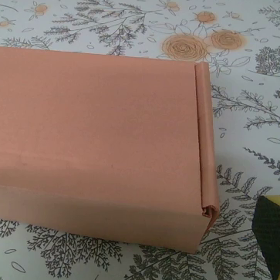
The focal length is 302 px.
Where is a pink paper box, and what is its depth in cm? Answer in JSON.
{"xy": [71, 129], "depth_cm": 16.3}
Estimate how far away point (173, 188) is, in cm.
13.8
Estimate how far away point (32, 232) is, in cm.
16.8
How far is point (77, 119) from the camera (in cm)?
16.7
